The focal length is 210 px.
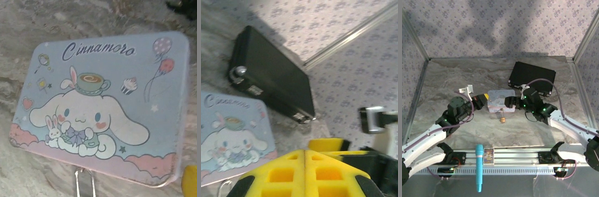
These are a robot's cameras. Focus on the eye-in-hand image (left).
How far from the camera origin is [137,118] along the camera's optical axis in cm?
17.9

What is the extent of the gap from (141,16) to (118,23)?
1.30 inches

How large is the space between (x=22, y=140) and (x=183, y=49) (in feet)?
0.584

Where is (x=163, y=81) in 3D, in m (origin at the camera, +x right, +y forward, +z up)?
(0.053, 0.178, 0.014)

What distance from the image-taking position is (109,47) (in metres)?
0.211

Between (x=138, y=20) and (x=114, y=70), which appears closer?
(x=114, y=70)

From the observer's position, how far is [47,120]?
0.713 ft

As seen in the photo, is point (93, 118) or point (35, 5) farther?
point (35, 5)

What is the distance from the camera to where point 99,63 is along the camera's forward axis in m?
0.211

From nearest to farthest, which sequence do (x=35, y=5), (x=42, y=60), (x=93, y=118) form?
(x=93, y=118) → (x=42, y=60) → (x=35, y=5)

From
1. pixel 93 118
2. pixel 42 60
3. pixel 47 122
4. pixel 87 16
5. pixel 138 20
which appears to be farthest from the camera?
pixel 87 16

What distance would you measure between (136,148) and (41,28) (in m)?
0.303

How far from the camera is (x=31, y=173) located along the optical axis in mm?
294

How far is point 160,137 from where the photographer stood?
0.547ft

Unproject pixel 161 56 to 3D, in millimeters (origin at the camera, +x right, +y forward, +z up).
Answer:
(52, 185, 35)

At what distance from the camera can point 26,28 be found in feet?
1.327

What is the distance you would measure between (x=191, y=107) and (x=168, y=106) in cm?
7.8

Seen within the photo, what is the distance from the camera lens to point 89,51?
221 mm

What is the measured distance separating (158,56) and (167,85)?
0.028 meters

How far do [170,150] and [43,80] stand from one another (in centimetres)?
15.0

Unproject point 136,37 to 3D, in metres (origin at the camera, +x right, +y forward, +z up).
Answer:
(0.034, 0.201, 0.056)

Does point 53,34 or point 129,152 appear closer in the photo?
point 129,152

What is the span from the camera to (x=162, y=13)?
286mm
